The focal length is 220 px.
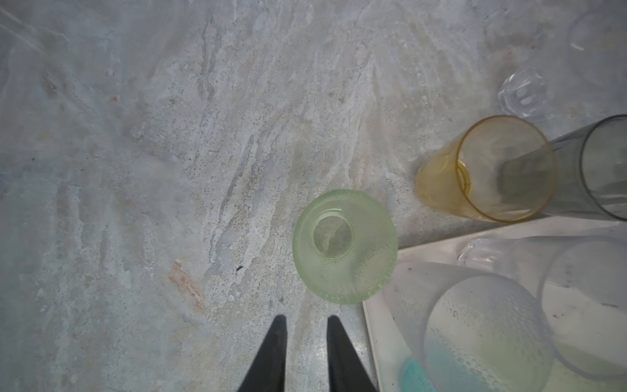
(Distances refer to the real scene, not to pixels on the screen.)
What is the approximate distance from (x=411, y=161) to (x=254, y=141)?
17.2 centimetres

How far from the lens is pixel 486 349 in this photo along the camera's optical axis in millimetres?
127

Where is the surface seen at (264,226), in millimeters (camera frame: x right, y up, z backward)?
(-47, -26, -233)

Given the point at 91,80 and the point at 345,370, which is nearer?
the point at 345,370

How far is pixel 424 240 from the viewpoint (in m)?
0.233

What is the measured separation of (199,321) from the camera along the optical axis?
226mm

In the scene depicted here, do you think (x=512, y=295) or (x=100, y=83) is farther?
(x=100, y=83)

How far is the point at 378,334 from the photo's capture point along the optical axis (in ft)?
0.732

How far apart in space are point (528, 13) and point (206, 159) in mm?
392

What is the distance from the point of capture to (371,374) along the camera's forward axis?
0.221m

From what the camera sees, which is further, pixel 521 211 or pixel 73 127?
pixel 73 127

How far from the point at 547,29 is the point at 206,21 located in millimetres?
384

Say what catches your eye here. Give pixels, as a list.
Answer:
- pale green glass (345, 245)

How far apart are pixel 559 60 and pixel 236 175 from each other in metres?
0.378

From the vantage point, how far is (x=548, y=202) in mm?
157

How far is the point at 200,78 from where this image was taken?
243 millimetres

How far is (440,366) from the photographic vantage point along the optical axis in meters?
0.127

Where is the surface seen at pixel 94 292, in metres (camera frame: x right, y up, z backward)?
(-0.222, -0.089, -0.228)
